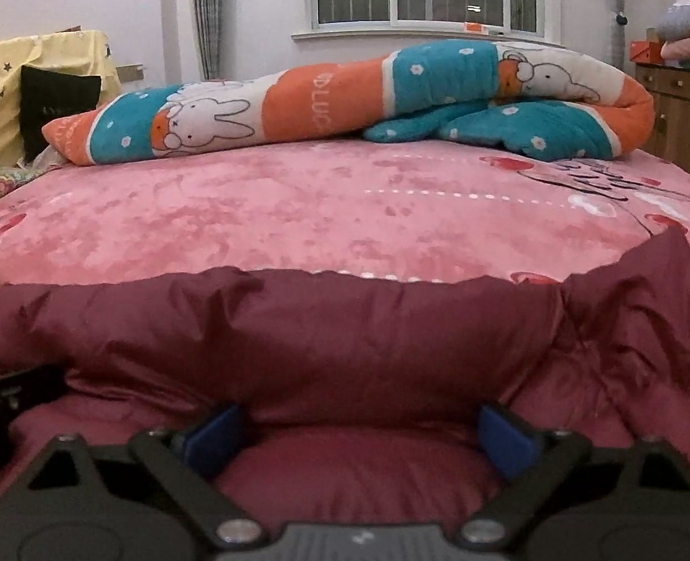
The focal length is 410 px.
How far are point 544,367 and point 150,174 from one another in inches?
26.31

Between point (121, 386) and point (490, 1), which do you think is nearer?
point (121, 386)

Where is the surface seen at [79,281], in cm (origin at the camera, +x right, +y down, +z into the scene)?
(-25.1, -0.3, 33.2)

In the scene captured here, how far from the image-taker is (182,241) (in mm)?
375

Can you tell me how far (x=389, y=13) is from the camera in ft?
6.188

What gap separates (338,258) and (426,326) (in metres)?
0.190

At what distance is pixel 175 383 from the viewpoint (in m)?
0.141

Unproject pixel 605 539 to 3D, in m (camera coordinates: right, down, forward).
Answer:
(0.038, 0.038, 0.043)

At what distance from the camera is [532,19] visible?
172.7 cm

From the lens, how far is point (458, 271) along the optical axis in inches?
11.36

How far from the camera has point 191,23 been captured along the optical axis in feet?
6.038

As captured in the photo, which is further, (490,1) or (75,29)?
(490,1)

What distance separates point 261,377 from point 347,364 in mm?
30

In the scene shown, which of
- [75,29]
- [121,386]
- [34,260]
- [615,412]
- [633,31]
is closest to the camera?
[615,412]

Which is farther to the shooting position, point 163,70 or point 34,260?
point 163,70

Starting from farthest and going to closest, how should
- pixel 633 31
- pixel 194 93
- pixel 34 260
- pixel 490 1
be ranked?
pixel 490 1, pixel 633 31, pixel 194 93, pixel 34 260

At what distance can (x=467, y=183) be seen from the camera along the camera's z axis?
0.447m

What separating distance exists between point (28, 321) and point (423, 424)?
18.2cm

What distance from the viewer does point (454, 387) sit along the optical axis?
12.9 cm

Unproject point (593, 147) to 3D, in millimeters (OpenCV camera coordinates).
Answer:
(420, -238, 591)

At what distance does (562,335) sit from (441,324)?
1.84 inches

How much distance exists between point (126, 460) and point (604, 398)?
0.146 meters

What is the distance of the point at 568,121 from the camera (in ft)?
1.930
